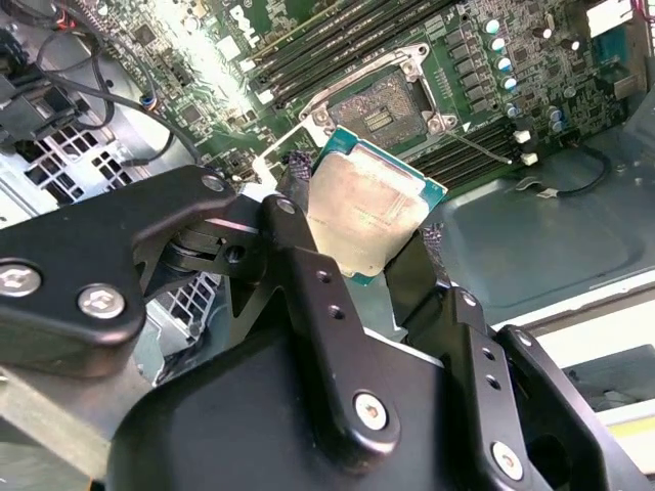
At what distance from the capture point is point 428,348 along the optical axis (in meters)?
0.109

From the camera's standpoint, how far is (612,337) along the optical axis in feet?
0.703

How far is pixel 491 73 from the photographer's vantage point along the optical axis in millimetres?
281

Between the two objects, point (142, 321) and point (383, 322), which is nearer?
point (142, 321)

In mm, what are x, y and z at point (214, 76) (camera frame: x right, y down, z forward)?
(-80, -120, 290)

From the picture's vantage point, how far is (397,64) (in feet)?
0.918

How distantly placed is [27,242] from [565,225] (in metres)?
0.281

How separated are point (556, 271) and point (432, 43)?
168 mm

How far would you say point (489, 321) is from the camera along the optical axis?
225mm

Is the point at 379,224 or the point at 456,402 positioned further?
the point at 379,224

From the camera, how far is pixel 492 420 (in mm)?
73

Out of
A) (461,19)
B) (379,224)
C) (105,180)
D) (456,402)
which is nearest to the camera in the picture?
(456,402)

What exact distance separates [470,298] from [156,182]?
3.65 inches

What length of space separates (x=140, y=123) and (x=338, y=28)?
0.174 metres

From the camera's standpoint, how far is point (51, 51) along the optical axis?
27.6 centimetres

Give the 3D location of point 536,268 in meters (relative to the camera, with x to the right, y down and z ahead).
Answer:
(0.127, 0.015, 0.244)

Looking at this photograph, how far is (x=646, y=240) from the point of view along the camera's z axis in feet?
0.710

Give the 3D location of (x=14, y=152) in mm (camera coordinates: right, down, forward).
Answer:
(-198, -58, 255)

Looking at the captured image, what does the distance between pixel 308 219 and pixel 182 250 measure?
0.182 feet

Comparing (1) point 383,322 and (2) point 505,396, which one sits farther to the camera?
(1) point 383,322

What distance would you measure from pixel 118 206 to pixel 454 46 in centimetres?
26.3

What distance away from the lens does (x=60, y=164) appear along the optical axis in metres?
0.284

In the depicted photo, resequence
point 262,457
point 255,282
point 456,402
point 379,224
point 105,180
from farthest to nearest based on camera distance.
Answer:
point 105,180
point 379,224
point 255,282
point 456,402
point 262,457
